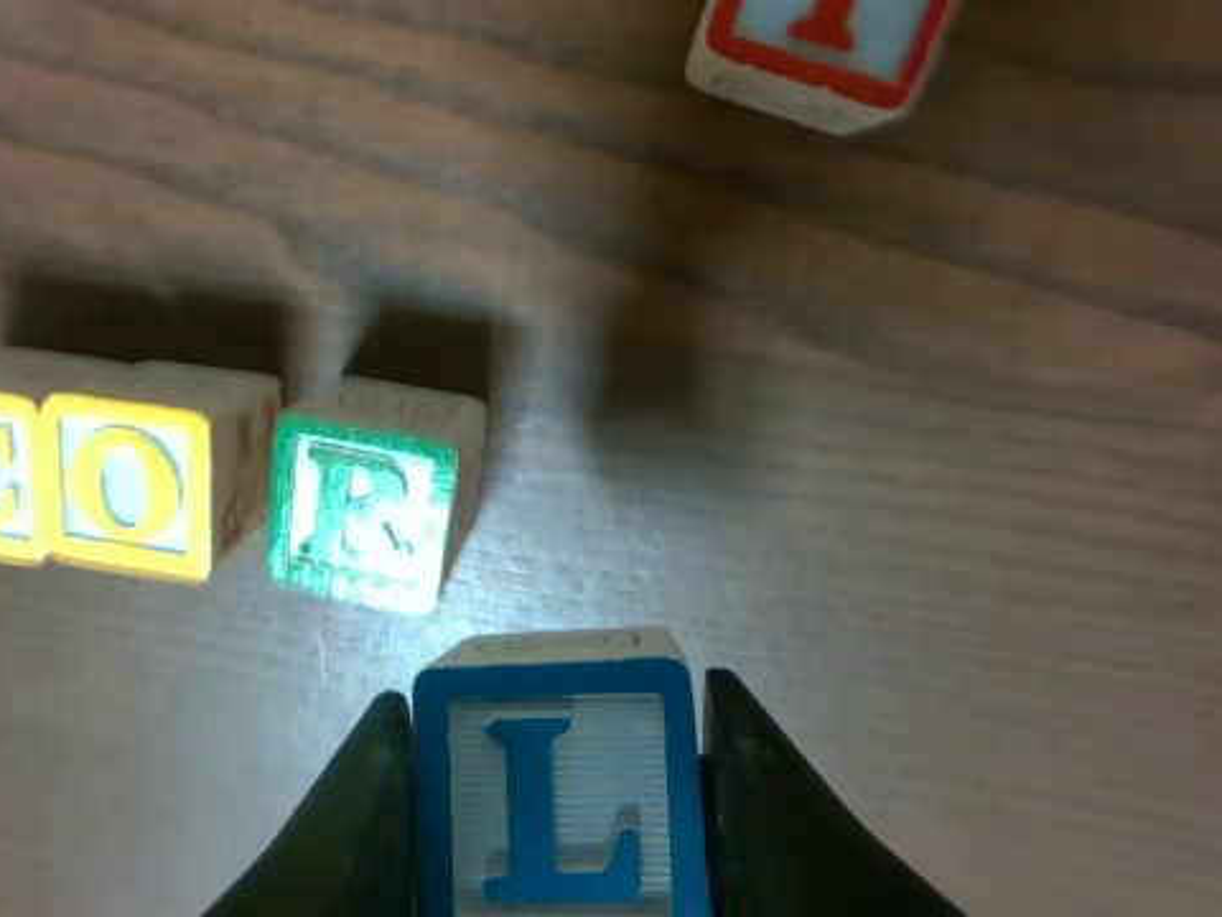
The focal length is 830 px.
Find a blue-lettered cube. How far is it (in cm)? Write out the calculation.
Location: (551, 711)
Edge pixels: (418, 782), (698, 771)
Size in the image = √((698 − 418)² + (782 − 771)²) = 280 px
Actual size ≈ 2.9 cm
Depth = focal length × actual size ÷ size in the image = 830 × 2.9 ÷ 280 = 8.6 cm
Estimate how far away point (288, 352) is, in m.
0.16
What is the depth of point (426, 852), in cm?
8.4
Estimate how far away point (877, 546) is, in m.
0.16
